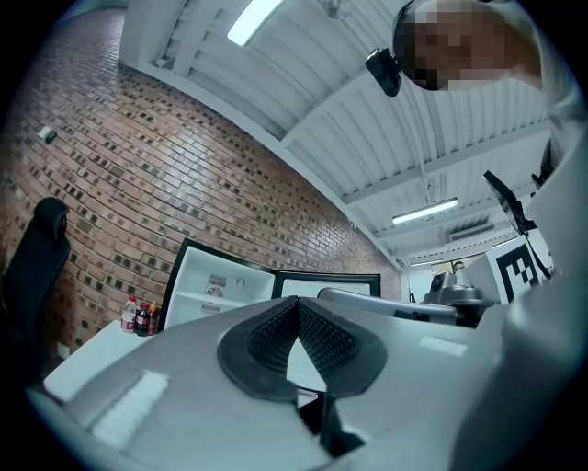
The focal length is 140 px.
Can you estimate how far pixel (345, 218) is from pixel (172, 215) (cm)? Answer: About 228.7 cm.
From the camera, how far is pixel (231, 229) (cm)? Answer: About 88.3 cm.
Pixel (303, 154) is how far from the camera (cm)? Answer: About 185.2 cm.
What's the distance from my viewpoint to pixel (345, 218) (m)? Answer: About 2.290 m.
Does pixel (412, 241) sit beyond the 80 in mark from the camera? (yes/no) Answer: Yes.
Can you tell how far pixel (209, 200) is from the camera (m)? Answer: About 0.818 m.
